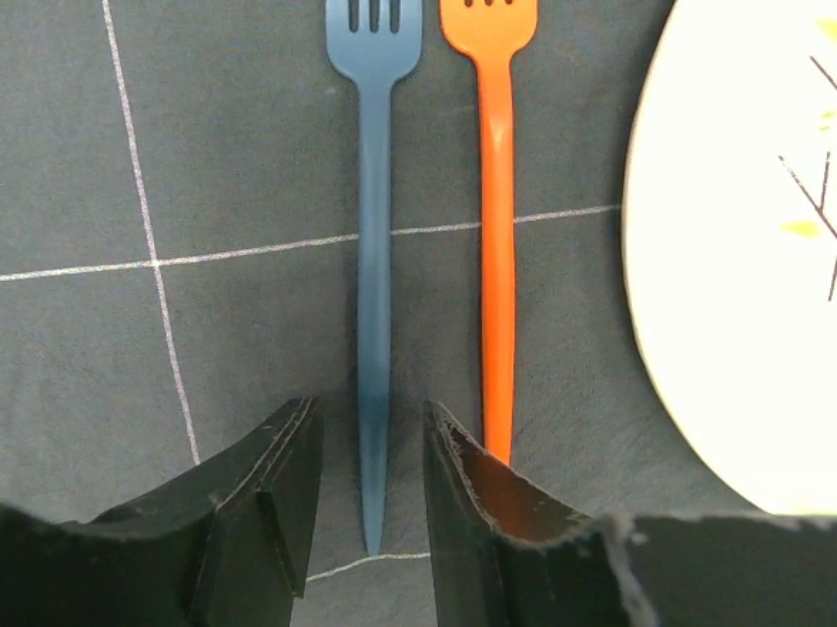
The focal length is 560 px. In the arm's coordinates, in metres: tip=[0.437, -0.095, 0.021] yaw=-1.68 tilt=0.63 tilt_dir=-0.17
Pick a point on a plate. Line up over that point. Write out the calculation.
Plate: at (730, 198)
Where the gripper would land: (369, 405)
Offset right in the picture ≈ 0.091 m
Offset up in the picture ≈ 0.055 m
Picture right, in the arm's axes = (cos(yaw), sin(yaw)) = (cos(-1.68), sin(-1.68)) = (-0.109, -0.994)
Picture up, in the arm's axes = (-sin(yaw), cos(yaw)) = (0.994, -0.109)
Move = offset right × picture right + offset up × picture up = 0.091 × (-0.109, -0.994) + 0.055 × (0.994, -0.109) = (0.045, -0.096) m
New position = tip + move = (0.437, -0.095) + (0.045, -0.096) = (0.482, -0.191) m
Distance to move = √(0.045² + (-0.096)²) = 0.106 m
Lined up already (within 0.02 m)? 0.106 ≥ 0.02, so no
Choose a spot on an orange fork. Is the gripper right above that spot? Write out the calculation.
Orange fork: at (486, 29)
Where the gripper would land: (369, 405)
Offset right in the picture ≈ 0.027 m
Offset up in the picture ≈ 0.093 m
Picture right, in the arm's axes = (cos(yaw), sin(yaw)) = (cos(-1.68), sin(-1.68)) = (-0.109, -0.994)
Picture up, in the arm's axes = (-sin(yaw), cos(yaw)) = (0.994, -0.109)
Move = offset right × picture right + offset up × picture up = 0.027 × (-0.109, -0.994) + 0.093 × (0.994, -0.109) = (0.089, -0.037) m
New position = tip + move = (0.437, -0.095) + (0.089, -0.037) = (0.526, -0.132) m
Distance to move = √(0.089² + (-0.037)²) = 0.096 m
Lined up (within 0.02 m)? 0.096 ≥ 0.02, so no
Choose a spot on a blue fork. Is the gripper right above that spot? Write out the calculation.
Blue fork: at (372, 53)
Where the gripper would land: (369, 405)
Offset right in the picture ≈ 0.000 m
Offset up in the picture ≈ 0.088 m
Picture right, in the arm's axes = (cos(yaw), sin(yaw)) = (cos(-1.68), sin(-1.68)) = (-0.109, -0.994)
Picture up, in the arm's axes = (-sin(yaw), cos(yaw)) = (0.994, -0.109)
Move = offset right × picture right + offset up × picture up = 0.000 × (-0.109, -0.994) + 0.088 × (0.994, -0.109) = (0.087, -0.010) m
New position = tip + move = (0.437, -0.095) + (0.087, -0.010) = (0.524, -0.105) m
Distance to move = √(0.087² + (-0.010)²) = 0.088 m
Lined up (within 0.02 m)? 0.088 ≥ 0.02, so no
